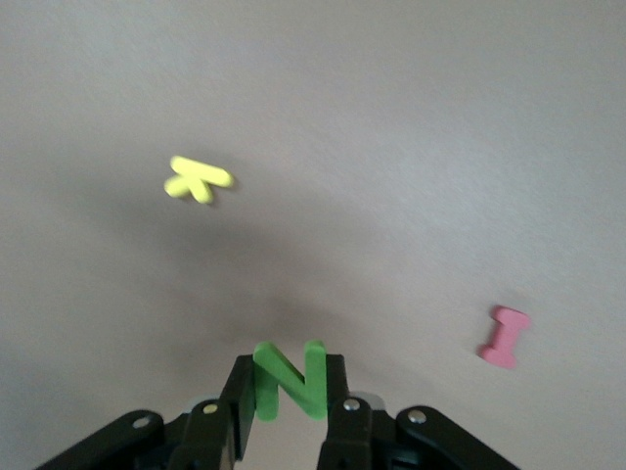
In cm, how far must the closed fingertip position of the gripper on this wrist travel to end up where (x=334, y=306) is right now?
6.1

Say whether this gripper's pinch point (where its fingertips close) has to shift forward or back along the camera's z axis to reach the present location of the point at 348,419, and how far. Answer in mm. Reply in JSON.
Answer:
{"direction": "back", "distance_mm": 55}

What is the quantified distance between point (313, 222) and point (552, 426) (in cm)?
17.8

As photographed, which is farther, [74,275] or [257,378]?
[74,275]

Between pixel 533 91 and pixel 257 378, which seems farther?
pixel 533 91

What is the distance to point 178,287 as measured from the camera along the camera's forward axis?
22.4 centimetres

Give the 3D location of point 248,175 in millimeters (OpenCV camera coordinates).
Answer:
(-38, -35, 215)

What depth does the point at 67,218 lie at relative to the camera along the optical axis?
0.741ft

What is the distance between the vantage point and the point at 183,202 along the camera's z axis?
8.64 inches

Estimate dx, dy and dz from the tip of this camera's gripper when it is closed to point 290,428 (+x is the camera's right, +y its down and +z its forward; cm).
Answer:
(-0.4, 5.5, 6.1)

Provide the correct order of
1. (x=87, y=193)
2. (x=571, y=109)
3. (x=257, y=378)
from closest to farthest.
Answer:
1. (x=257, y=378)
2. (x=571, y=109)
3. (x=87, y=193)

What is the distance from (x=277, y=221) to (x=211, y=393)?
0.111 m

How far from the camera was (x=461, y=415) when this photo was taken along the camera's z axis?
21.6 cm

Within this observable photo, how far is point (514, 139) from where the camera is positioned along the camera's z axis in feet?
0.663

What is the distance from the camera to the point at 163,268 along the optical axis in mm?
223

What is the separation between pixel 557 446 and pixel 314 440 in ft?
0.453

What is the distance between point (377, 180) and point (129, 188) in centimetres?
14.4

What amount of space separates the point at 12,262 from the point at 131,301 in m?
0.079

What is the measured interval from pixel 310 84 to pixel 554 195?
145 millimetres

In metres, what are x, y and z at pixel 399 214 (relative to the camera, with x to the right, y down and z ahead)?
(0.047, -0.012, 0.210)

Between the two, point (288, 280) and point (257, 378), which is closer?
point (257, 378)

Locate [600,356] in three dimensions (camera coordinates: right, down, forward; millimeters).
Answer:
(157, 66, 207)

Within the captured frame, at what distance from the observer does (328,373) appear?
13.9 cm

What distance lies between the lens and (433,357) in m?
0.215

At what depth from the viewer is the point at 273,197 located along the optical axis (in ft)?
0.706

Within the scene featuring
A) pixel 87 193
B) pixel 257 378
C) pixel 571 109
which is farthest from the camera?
pixel 87 193

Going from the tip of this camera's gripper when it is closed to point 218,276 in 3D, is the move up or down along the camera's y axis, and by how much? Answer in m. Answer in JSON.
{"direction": "up", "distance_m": 0.036}
